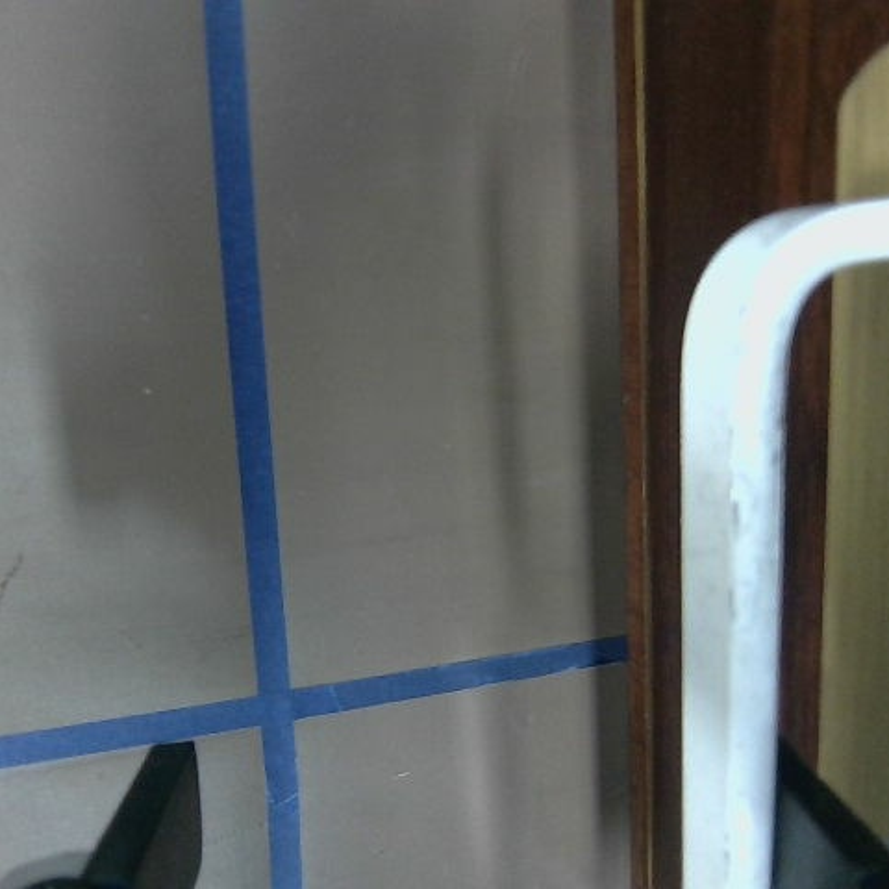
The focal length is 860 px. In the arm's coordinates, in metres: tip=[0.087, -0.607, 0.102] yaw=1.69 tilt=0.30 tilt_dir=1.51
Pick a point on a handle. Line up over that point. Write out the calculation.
Handle: pixel (760, 278)
Going straight down, the gripper lands at: (330, 583)
Gap right in the image ≈ 0.038 m
Gap up in the image ≈ 0.086 m
Image right, in the arm's axes = (cos(yaw), sin(yaw)) = (cos(1.69), sin(1.69)) = (-0.119, 0.993)
Image up, in the arm's axes = (-sin(yaw), cos(yaw)) = (-0.993, -0.119)
Move = gap right * image right + gap up * image up = 0.038 * (-0.119, 0.993) + 0.086 * (-0.993, -0.119) = (-0.090, 0.027) m
Goal = tip + move = (0.087, -0.607) + (-0.090, 0.027) = (-0.003, -0.580) m
Distance to move = sqrt((-0.090)^2 + 0.027^2) = 0.094 m
Lined up before the move (within 0.02 m)? 0.094 >= 0.02, so no
